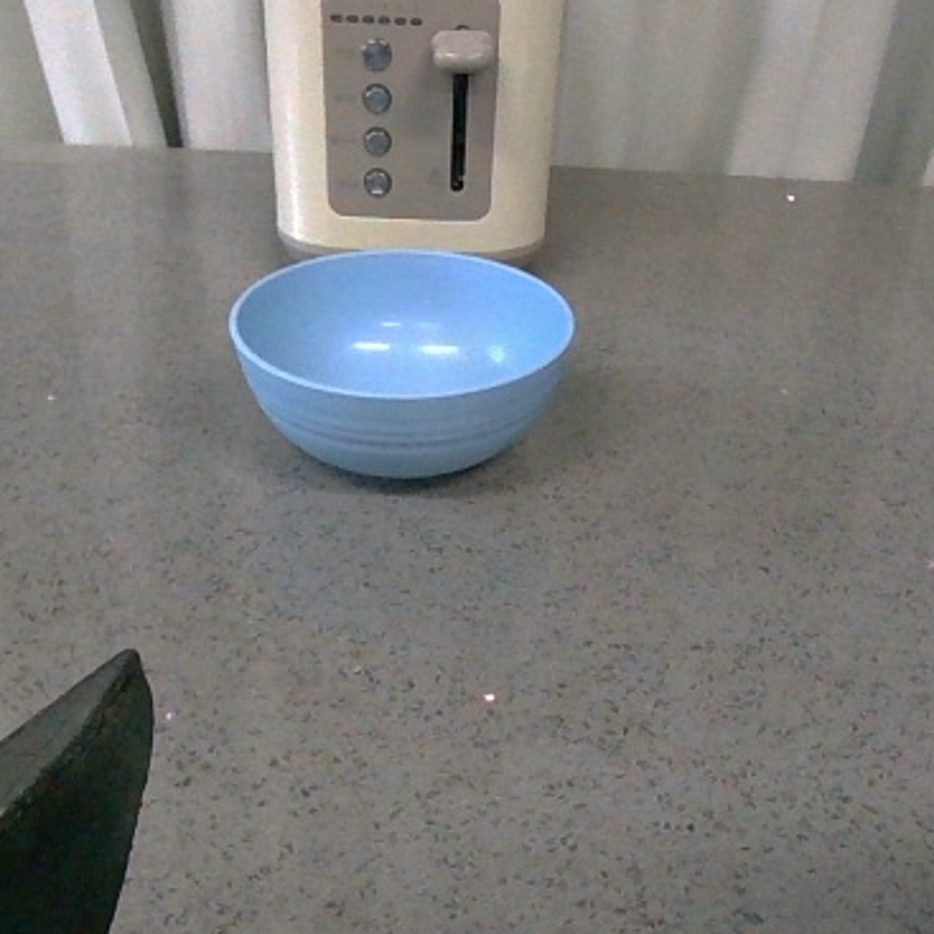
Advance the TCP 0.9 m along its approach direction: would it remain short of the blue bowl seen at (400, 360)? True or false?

false

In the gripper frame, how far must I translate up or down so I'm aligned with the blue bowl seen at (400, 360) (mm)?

down 122 mm

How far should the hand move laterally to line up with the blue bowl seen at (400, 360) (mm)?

left 40 mm

